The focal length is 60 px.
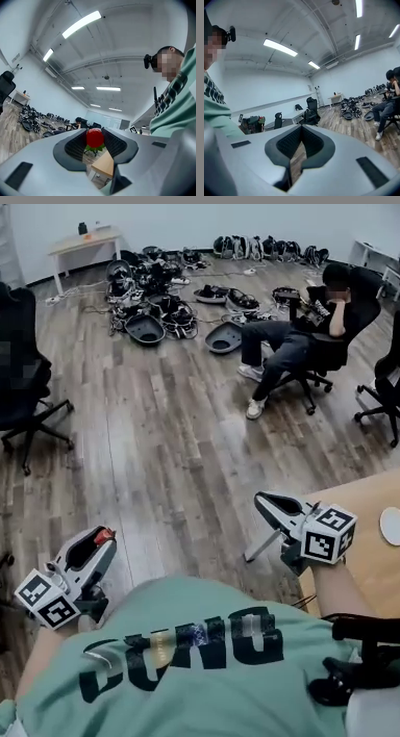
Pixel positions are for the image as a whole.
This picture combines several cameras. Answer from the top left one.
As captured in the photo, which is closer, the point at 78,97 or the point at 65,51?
the point at 65,51

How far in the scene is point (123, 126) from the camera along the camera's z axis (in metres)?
5.285

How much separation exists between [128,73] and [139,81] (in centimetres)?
76.2

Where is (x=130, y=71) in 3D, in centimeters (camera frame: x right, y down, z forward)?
(154.9, -126.8, 242.0)

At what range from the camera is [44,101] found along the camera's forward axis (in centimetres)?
326.2

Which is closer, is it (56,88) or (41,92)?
(41,92)

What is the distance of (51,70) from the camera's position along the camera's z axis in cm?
298.5

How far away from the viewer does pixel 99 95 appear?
228.96 inches

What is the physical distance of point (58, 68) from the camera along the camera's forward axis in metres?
3.322

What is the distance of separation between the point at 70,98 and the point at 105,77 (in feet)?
14.567

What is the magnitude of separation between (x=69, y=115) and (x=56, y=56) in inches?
203.17

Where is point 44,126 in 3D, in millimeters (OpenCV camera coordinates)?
(-2412, 1295, 1826)

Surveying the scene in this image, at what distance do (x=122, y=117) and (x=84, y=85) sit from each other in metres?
4.861

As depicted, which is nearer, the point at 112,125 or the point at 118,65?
the point at 118,65

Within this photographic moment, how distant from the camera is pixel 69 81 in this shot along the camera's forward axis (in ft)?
14.802

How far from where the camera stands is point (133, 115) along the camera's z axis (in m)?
5.325

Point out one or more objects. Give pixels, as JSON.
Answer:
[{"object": "red strawberry", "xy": [94, 138]}]

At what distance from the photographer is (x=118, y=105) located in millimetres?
6065
